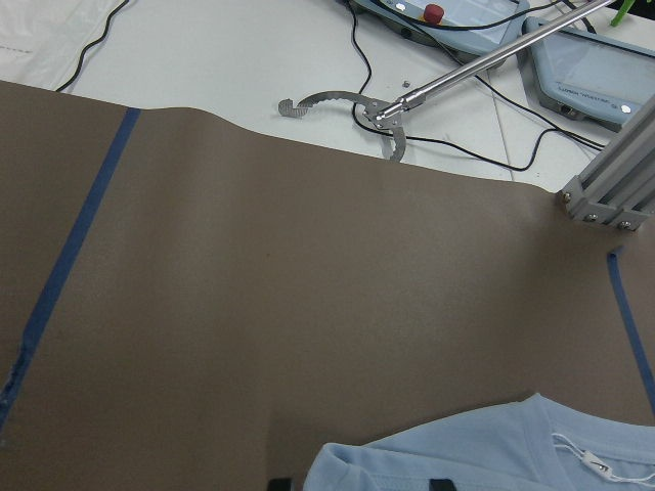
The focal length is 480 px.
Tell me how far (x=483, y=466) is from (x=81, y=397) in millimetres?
225

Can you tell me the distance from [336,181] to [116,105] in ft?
0.59

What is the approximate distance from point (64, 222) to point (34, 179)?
0.139 feet

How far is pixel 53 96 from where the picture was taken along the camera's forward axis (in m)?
0.36

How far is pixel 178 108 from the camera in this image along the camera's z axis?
38.0 centimetres

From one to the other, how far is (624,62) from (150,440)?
2.878ft

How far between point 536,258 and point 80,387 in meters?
0.33

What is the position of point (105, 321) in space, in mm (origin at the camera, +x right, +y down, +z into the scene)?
(-127, 42, 273)

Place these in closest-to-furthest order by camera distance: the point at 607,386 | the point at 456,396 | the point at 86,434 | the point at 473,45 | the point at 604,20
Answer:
1. the point at 86,434
2. the point at 456,396
3. the point at 607,386
4. the point at 473,45
5. the point at 604,20

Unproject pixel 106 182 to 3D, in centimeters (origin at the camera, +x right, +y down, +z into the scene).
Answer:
(-15.2, -4.5, 32.7)

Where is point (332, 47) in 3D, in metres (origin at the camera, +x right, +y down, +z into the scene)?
(0.006, -0.283, 0.671)

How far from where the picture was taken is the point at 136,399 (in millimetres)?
253

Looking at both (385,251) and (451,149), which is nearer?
(385,251)

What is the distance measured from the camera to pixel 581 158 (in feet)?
2.12

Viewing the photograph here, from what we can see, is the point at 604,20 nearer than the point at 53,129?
No

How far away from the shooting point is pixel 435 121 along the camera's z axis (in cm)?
62.3

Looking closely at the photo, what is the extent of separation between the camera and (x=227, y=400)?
26.3 centimetres

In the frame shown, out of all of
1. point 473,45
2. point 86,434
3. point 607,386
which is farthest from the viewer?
point 473,45

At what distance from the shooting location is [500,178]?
58.9 cm

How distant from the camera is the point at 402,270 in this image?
0.34m

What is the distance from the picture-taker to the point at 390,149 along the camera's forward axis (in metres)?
0.57

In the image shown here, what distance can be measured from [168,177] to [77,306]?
112 millimetres

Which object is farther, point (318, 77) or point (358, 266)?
point (318, 77)
